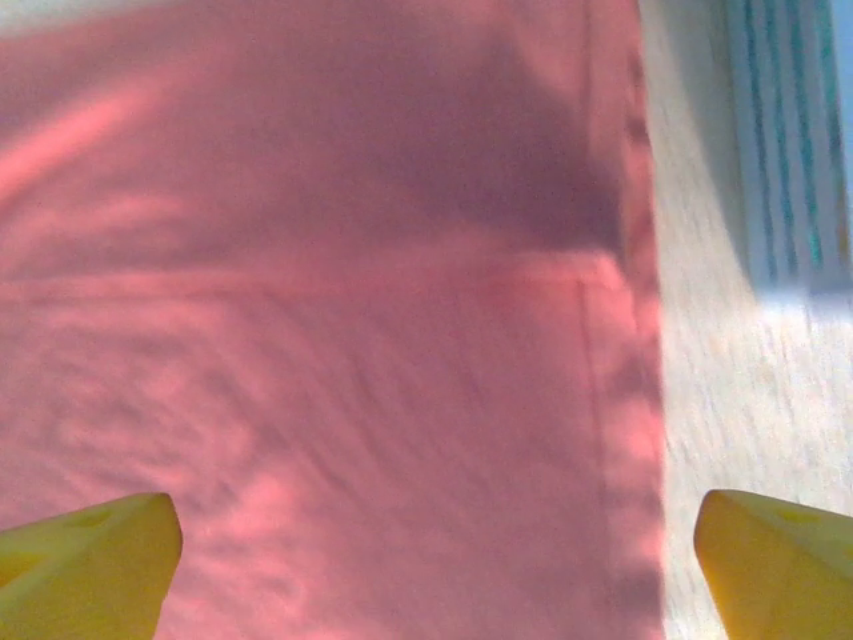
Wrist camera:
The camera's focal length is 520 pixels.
> what's the in-plane offset to the white perforated plastic basket at [792, 46] from the tool tip's line
(Unit: centimeters)
11.2cm right / 7.9cm up
> How far are the tips of the gripper jaws from the cloth at [329, 286]? (Unit: centimeters)
Around 16.3cm
> Tool tip moves 30cm along its heading. Still short of the white perforated plastic basket at [792, 46] afterwards? Return a boolean.
False
